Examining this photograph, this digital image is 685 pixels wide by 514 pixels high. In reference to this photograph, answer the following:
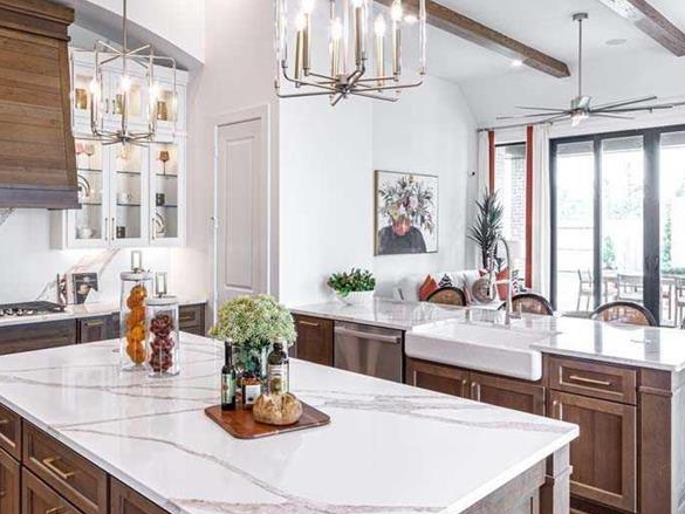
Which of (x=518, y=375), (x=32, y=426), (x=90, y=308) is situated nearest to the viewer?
(x=32, y=426)

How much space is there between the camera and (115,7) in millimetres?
4542

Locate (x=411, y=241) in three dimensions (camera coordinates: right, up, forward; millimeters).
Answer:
(914, 185, 8838)

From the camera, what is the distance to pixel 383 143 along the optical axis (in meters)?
8.39

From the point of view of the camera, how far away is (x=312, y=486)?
1.42 metres

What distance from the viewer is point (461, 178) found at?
390 inches

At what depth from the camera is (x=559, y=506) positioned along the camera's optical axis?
1.83 metres

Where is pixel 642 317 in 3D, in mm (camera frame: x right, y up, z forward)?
(1937, -409, 4303)

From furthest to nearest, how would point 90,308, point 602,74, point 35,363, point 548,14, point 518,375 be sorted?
point 602,74
point 548,14
point 90,308
point 518,375
point 35,363

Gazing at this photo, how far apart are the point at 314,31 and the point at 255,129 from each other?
0.86 meters

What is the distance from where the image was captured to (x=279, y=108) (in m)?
4.43

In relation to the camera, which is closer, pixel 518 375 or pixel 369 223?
pixel 518 375

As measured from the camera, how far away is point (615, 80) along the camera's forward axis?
8.71m

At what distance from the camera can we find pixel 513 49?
7.65 metres

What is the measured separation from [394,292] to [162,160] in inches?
155

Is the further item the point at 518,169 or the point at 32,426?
the point at 518,169

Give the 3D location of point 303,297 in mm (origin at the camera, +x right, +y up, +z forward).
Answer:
(-289, -305, 4638)

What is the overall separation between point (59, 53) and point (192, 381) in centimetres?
312

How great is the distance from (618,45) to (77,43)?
20.6 ft

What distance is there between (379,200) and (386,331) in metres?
4.66

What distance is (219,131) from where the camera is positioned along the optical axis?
4968 millimetres

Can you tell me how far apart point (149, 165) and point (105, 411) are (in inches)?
132

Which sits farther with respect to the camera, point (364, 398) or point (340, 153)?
point (340, 153)
